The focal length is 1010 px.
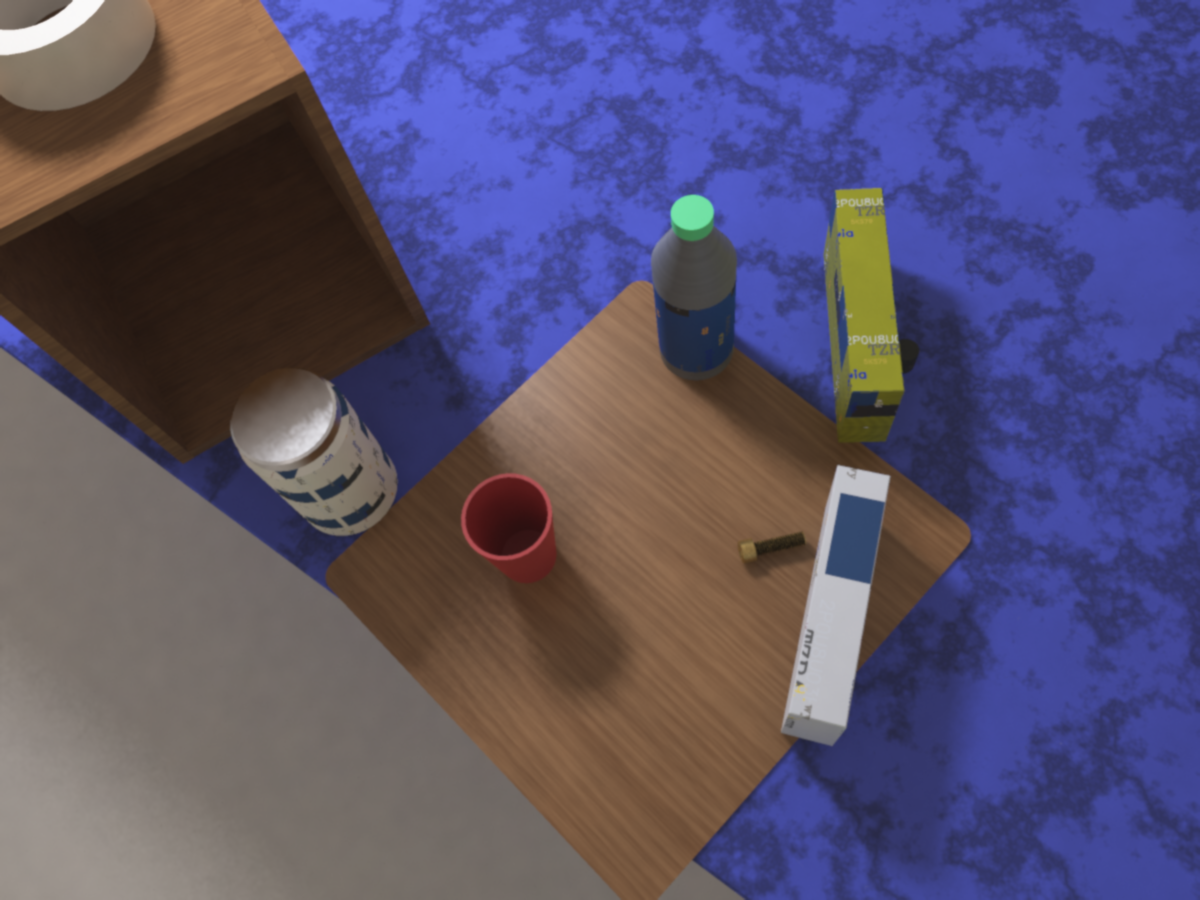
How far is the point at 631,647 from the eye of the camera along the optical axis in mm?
790

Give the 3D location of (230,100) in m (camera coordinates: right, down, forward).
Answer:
(-0.235, -0.222, 0.643)

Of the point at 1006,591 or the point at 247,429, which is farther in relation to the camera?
the point at 1006,591

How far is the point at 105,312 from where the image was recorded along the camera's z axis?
2.932ft

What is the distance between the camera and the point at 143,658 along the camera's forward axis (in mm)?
1807

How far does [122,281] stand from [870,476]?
72.3 centimetres

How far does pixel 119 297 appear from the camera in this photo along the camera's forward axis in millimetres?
967

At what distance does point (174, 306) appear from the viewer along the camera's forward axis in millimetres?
956

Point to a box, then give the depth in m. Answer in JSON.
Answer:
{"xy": [862, 317], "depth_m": 0.781}

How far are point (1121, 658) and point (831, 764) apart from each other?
0.231 m

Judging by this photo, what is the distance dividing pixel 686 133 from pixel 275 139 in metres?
0.416

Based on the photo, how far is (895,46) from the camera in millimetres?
1008

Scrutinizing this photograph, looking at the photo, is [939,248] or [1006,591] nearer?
[1006,591]

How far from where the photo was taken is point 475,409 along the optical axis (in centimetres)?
89.2

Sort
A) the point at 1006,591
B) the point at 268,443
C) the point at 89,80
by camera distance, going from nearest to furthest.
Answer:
1. the point at 89,80
2. the point at 268,443
3. the point at 1006,591

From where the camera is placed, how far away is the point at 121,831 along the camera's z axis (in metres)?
1.689

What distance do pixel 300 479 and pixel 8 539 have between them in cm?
151.2

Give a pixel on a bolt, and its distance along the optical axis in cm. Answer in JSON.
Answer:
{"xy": [768, 546], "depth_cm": 79.7}

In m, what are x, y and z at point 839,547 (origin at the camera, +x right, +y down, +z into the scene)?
(0.169, 0.069, 0.714)
